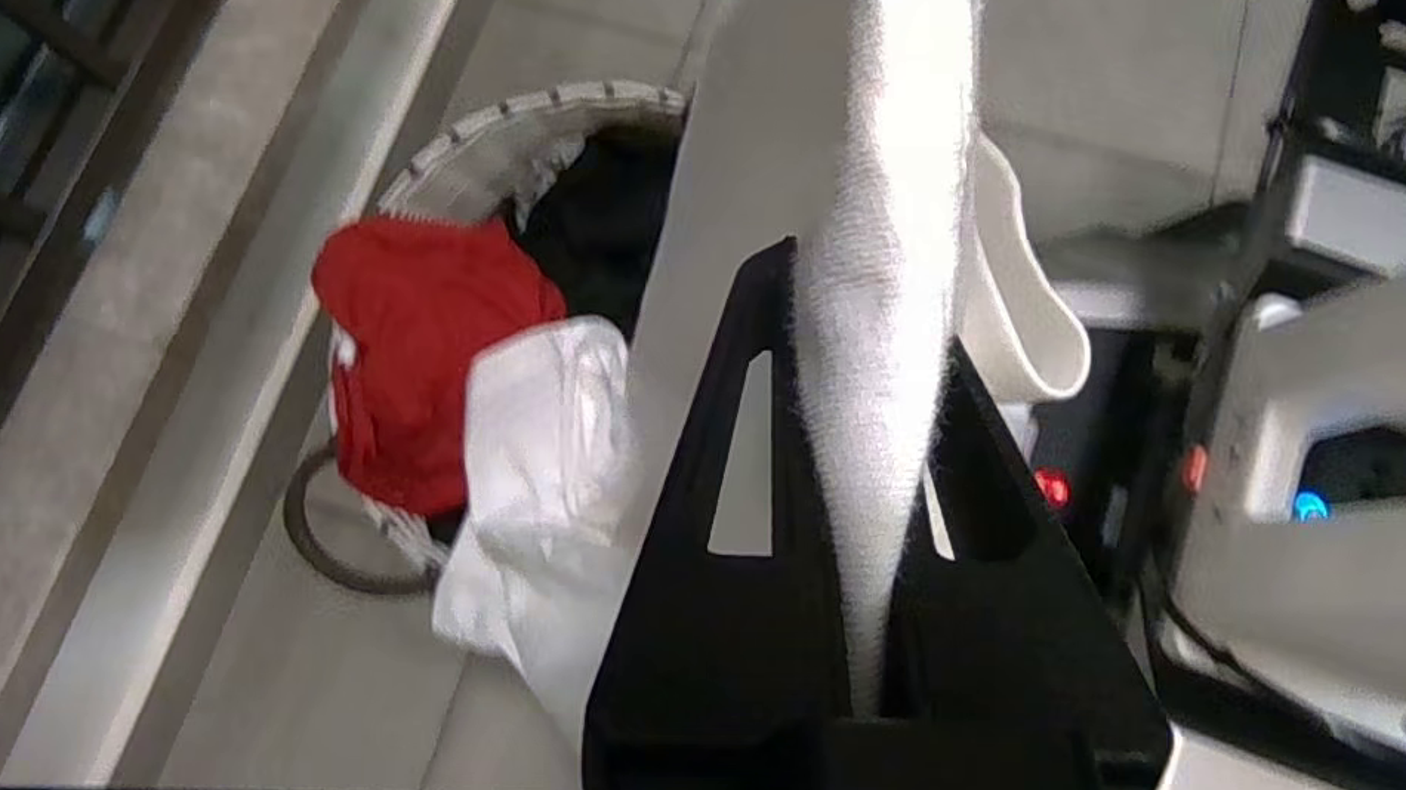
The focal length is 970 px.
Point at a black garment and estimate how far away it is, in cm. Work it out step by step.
Pixel: (592, 234)
Edges: (567, 306), (616, 128)
Apparent size = √((616 - 567)² + (306 - 128)²) = 185 px
Real size ≈ 13.5 cm
Distance from the camera = focal length × real size / apparent size = 970 × 13.5 / 185 = 70.8 cm
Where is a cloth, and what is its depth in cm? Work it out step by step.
Pixel: (426, 286)
Edges: (340, 473), (472, 228)
Apparent size = √((472 - 340)² + (473 - 228)²) = 278 px
Real size ≈ 19.1 cm
Distance from the camera = focal length × real size / apparent size = 970 × 19.1 / 278 = 66.6 cm
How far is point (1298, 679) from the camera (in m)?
0.46
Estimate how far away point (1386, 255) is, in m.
0.52
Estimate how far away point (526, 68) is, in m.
1.05
